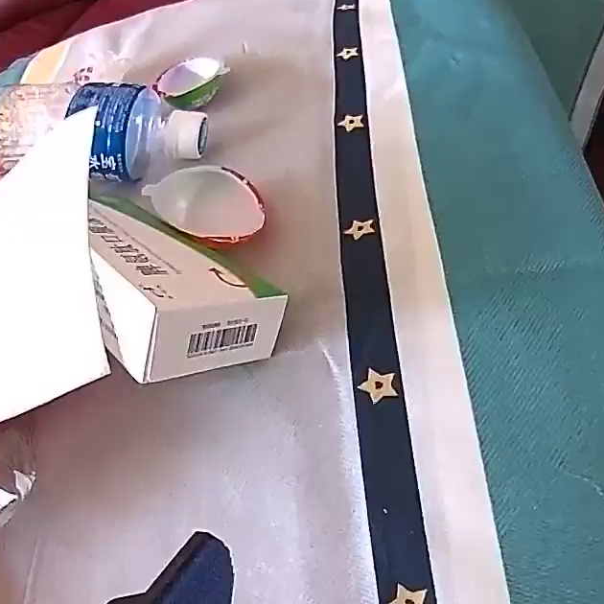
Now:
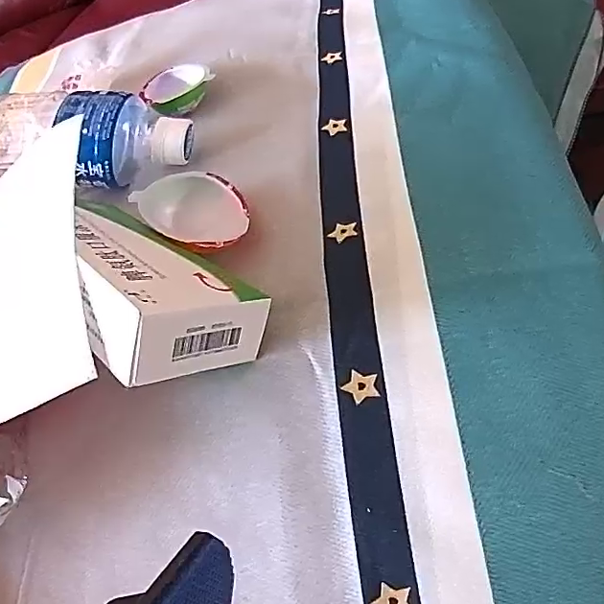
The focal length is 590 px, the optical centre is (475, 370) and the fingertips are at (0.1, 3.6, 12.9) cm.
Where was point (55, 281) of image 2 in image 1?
[67, 274]
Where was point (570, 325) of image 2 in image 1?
[589, 326]
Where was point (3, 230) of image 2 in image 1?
[15, 221]
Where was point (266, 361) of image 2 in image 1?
[281, 359]
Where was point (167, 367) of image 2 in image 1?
[182, 363]
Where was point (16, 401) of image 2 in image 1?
[26, 396]
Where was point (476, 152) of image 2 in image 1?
[493, 150]
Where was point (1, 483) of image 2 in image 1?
[9, 479]
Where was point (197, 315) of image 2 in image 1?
[212, 311]
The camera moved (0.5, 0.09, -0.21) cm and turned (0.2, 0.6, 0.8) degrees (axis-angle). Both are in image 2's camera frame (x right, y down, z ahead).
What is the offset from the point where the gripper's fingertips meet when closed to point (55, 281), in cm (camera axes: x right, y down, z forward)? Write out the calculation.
Same point in image 1: (67, 274)
Lens distortion: too large to triangulate
Depth by eye ~ 19.1 cm
Right of the camera ~ -16.9 cm
Down from the camera ~ -3.6 cm
From the fingertips = (right, down, depth) - fingertips = (-16.9, -3.6, 19.1) - (0.1, 3.6, 12.9) = (-17.0, -7.2, 6.2) cm
Between the fingers? no
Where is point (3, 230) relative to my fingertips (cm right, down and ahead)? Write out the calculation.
Same point in image 1: (15, 221)
Lens distortion: too large to triangulate
Depth by eye ~ 20.6 cm
Right of the camera ~ -22.3 cm
Down from the camera ~ -6.6 cm
From the fingertips = (right, down, depth) - fingertips = (-22.3, -6.6, 20.6) - (0.1, 3.6, 12.9) = (-22.4, -10.2, 7.7) cm
Between the fingers? no
